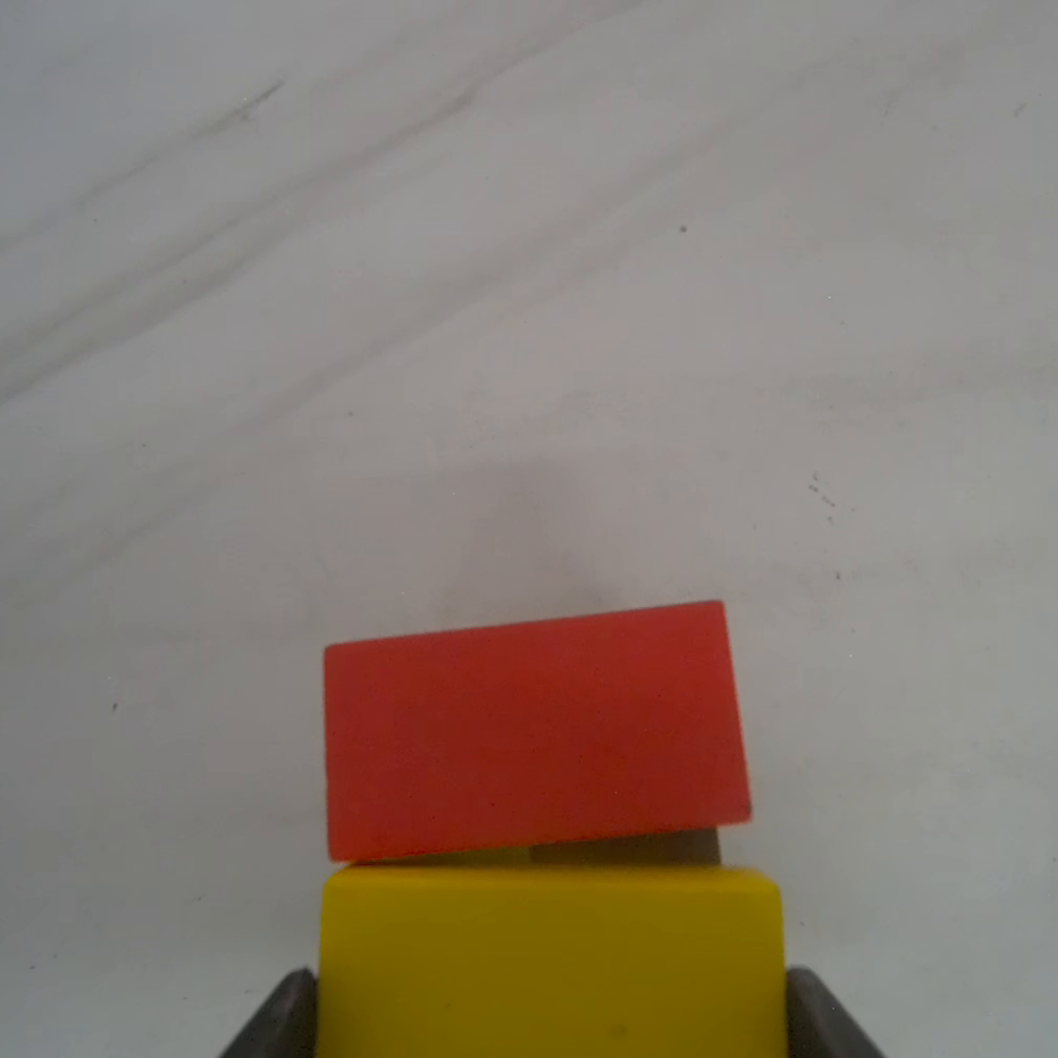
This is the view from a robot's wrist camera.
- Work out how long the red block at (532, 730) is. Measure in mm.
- Approx. 60 mm.
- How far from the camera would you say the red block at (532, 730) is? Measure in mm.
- Approx. 102 mm.
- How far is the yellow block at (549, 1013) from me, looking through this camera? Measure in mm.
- Approx. 90 mm.
